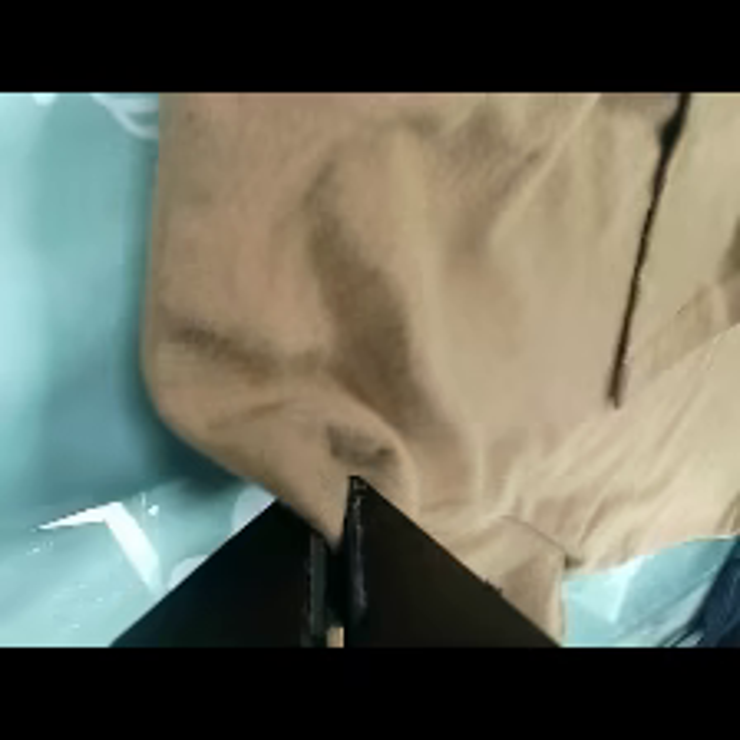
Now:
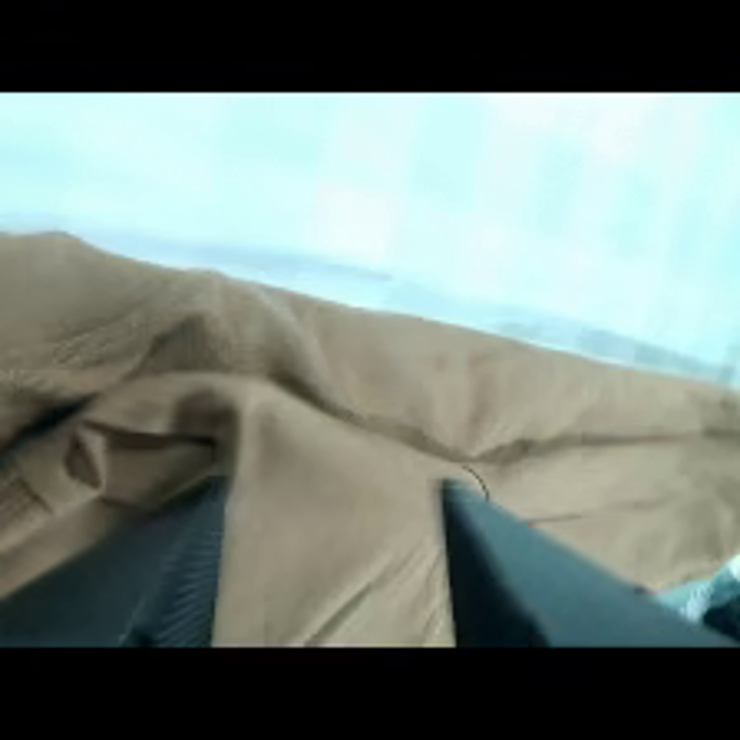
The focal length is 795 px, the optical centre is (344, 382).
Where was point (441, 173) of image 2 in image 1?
out of view
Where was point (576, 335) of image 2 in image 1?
out of view
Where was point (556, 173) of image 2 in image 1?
out of view
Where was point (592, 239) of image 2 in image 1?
out of view
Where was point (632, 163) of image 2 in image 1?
out of view
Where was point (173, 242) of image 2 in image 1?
out of view
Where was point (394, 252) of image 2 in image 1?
out of view
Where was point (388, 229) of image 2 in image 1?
out of view
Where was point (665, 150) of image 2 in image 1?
out of view
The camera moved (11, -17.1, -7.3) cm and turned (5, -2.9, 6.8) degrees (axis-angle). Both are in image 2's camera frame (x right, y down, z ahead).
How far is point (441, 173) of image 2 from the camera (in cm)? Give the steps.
Same point in image 1: out of view, so can't triangulate
Depth by eye ~ 28.0 cm
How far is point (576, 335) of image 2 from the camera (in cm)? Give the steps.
Same point in image 1: out of view, so can't triangulate
Depth by eye ~ 39.0 cm
